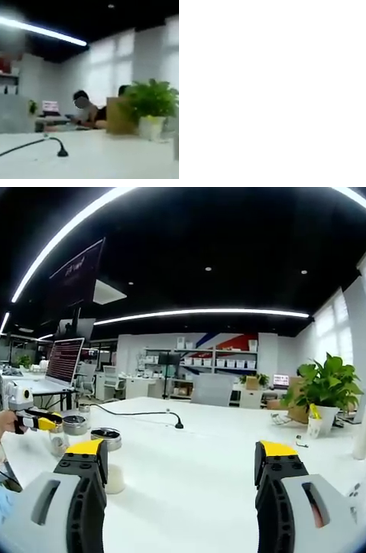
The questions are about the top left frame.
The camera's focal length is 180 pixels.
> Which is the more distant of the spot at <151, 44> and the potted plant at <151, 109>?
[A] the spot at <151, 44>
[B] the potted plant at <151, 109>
[A] the spot at <151, 44>
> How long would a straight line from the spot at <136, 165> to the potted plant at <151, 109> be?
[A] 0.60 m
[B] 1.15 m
[A] 0.60 m
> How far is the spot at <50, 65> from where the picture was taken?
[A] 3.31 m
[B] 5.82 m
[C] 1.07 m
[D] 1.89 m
[B] 5.82 m
